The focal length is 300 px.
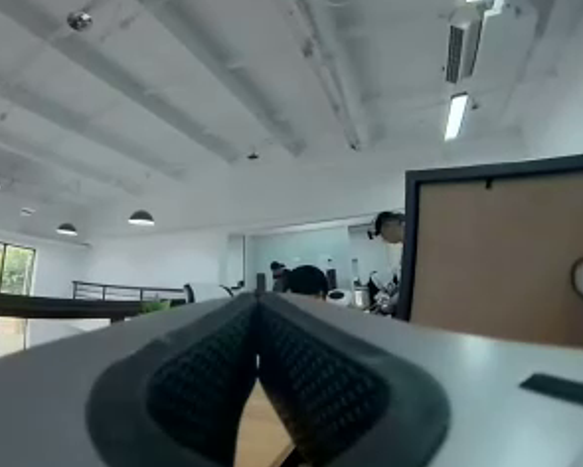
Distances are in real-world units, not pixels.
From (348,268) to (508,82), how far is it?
13.826ft

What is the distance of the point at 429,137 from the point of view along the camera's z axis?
5.164 m

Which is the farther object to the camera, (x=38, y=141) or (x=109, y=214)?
(x=109, y=214)

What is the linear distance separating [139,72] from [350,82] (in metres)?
2.728

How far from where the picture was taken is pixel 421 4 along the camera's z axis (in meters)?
2.245

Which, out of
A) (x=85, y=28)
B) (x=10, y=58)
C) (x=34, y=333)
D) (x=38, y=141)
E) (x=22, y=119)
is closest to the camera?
(x=85, y=28)

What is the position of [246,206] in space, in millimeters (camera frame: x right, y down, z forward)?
(-905, -516, 5952)

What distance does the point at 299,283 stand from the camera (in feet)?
4.390

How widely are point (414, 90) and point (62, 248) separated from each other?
7.739m

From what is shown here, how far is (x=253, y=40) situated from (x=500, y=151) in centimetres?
452.1

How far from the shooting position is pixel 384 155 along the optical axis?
207.51 inches

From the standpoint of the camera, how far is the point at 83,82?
9.776 feet

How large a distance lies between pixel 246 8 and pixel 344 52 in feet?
3.991

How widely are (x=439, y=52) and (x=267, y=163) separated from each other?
3.788m

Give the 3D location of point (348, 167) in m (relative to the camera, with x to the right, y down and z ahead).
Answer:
(1.084, -1.194, 5.462)

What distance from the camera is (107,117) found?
3928mm

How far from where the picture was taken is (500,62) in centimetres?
287.1

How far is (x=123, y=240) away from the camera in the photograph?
6.203 m

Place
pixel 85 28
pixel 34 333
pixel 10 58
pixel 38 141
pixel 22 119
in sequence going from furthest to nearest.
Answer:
pixel 34 333 > pixel 38 141 > pixel 22 119 > pixel 10 58 > pixel 85 28

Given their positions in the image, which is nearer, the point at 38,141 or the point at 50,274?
the point at 38,141

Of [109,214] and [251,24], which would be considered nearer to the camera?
[251,24]

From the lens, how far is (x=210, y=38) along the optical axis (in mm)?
2610

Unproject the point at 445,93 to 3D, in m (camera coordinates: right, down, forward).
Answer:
(2.305, -1.875, 3.814)
